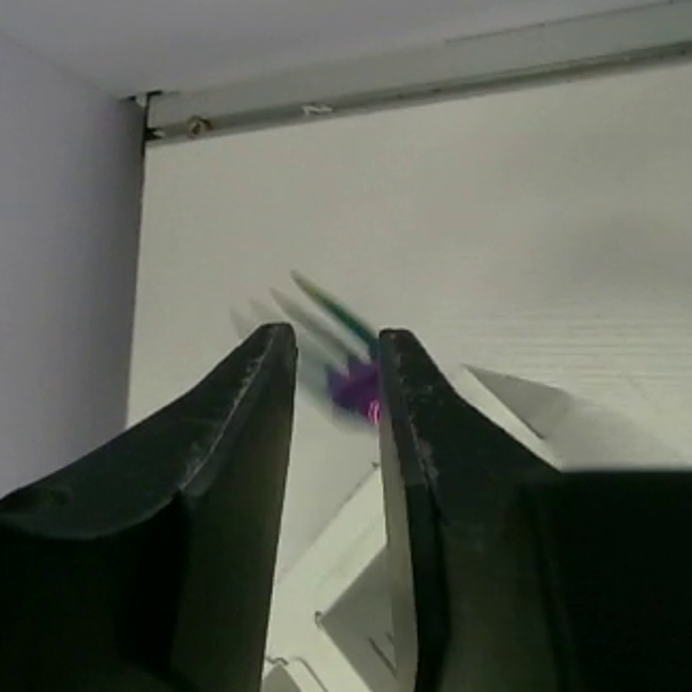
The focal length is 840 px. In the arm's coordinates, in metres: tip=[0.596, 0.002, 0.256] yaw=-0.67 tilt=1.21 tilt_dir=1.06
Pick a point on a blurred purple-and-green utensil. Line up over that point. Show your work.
Blurred purple-and-green utensil: pixel (352, 363)
Going straight down, the gripper lands at: (566, 434)
Gap right in the image ≈ -0.100 m
Gap up in the image ≈ 0.037 m
Image right, in the arm's axes = (cos(yaw), sin(yaw)) = (cos(-0.67), sin(-0.67)) = (0.784, -0.621)
Image up, in the arm's axes = (-sin(yaw), cos(yaw)) = (0.621, 0.784)
Move = gap right * image right + gap up * image up = -0.100 * (0.784, -0.621) + 0.037 * (0.621, 0.784) = (-0.055, 0.091) m
Goal = tip + move = (0.596, 0.002) + (-0.055, 0.091) = (0.541, 0.093) m
Distance to move = sqrt((-0.055)^2 + 0.091^2) = 0.106 m
Lined up to begin with (within 0.02 m)? 0.106 >= 0.02, so no
